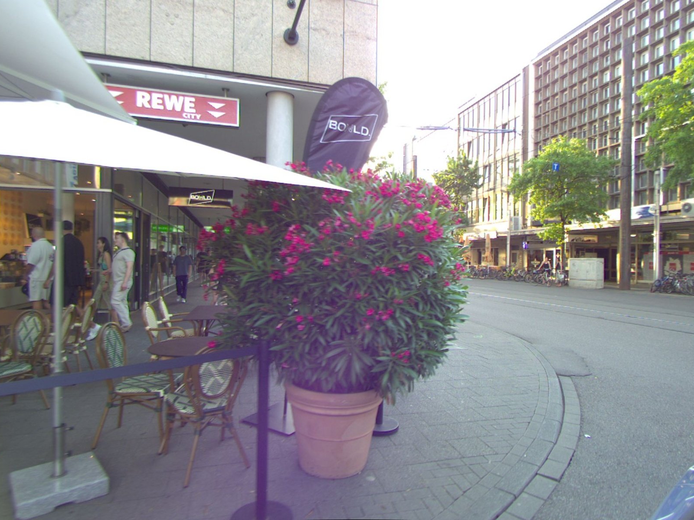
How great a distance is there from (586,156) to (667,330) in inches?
678

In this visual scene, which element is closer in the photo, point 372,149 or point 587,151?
point 372,149

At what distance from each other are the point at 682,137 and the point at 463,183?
2480 centimetres

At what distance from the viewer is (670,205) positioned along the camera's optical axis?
23.6m

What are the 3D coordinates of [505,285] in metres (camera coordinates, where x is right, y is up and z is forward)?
(9.29, -1.46, 25.06)

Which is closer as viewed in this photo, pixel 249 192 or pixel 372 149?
pixel 249 192

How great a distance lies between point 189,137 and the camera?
8.03ft

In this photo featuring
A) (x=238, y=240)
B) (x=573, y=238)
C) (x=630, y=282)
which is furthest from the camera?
(x=573, y=238)

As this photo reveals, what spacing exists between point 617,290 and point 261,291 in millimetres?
22517

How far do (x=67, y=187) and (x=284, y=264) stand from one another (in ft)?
4.44

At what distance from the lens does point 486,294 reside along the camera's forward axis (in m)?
19.1

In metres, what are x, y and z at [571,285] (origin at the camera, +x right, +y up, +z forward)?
(12.85, -1.41, 24.34)

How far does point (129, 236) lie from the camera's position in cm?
790

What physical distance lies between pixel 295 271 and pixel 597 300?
57.1 ft

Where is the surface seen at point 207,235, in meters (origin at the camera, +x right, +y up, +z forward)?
(-0.92, 0.16, 2.84)

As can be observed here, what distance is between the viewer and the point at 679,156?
16056 millimetres

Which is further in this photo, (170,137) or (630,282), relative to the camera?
(630,282)

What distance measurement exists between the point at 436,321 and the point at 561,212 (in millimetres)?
20112

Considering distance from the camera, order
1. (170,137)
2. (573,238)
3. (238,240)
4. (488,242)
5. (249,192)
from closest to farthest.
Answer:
(170,137)
(238,240)
(249,192)
(573,238)
(488,242)

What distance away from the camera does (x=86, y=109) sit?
7.97 feet

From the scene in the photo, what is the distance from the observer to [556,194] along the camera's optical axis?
26.7m

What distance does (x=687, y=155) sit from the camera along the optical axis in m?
16.1

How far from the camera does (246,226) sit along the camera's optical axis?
2.68 metres
